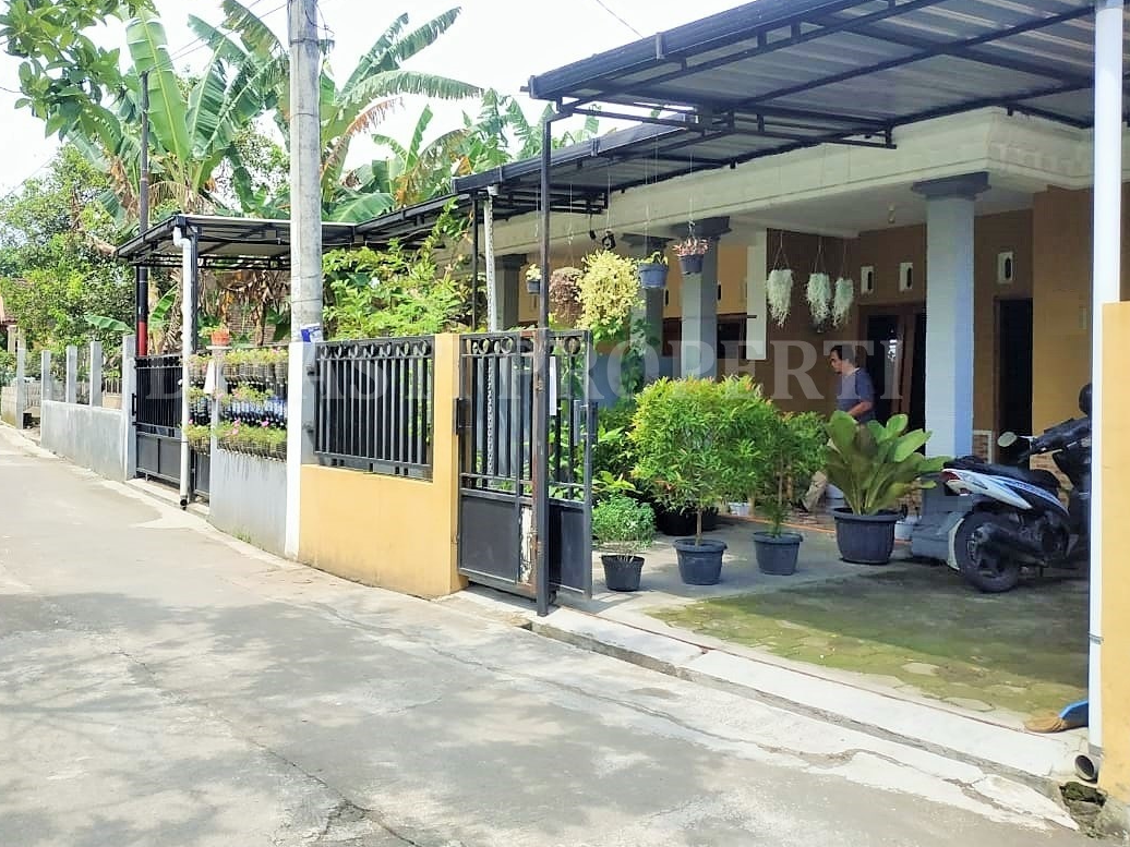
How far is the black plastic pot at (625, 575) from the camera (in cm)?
770.7
